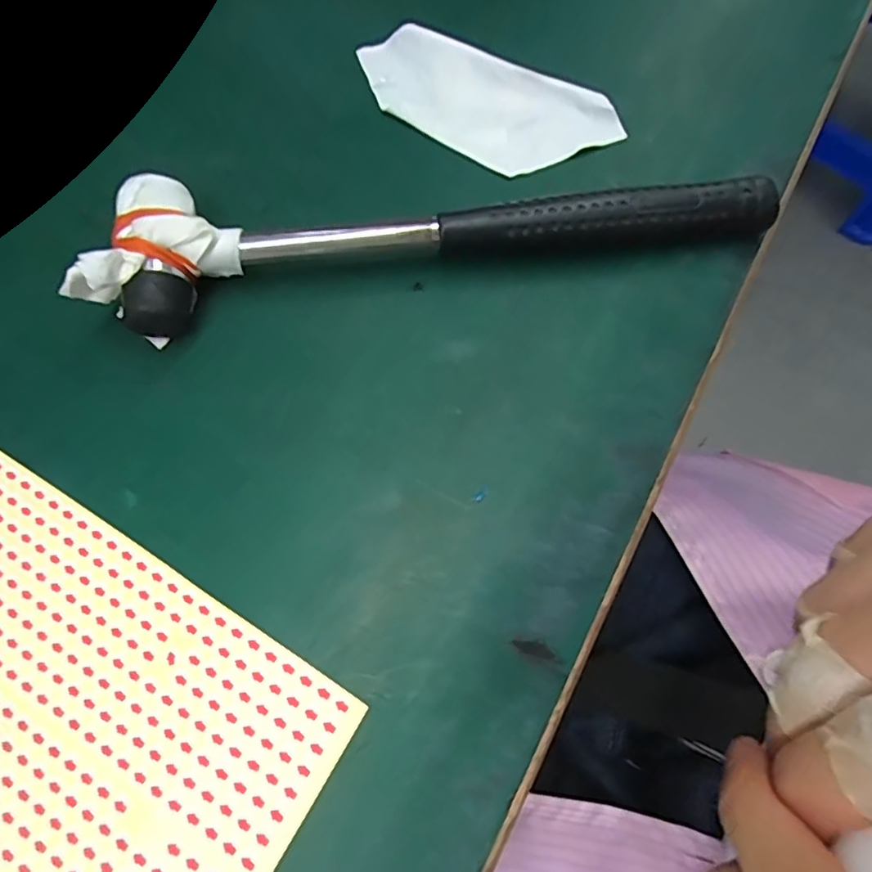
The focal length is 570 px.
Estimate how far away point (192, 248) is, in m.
0.203
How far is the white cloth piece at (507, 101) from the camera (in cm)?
25.4
